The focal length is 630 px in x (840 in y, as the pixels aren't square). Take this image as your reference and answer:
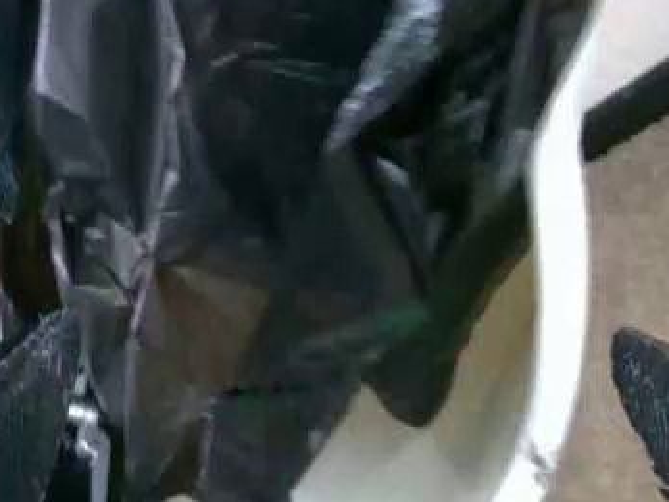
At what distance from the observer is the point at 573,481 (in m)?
0.605

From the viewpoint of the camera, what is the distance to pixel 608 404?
602 mm

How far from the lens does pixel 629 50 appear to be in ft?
1.970

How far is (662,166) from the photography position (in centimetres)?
63.7

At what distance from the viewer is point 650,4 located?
56.5 centimetres

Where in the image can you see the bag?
[231, 149]

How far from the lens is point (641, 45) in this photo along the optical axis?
1.957 feet

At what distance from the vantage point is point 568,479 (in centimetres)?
60.7

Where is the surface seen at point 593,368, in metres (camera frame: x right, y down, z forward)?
(0.243, 0.084, 0.617)

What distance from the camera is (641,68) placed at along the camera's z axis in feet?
2.025
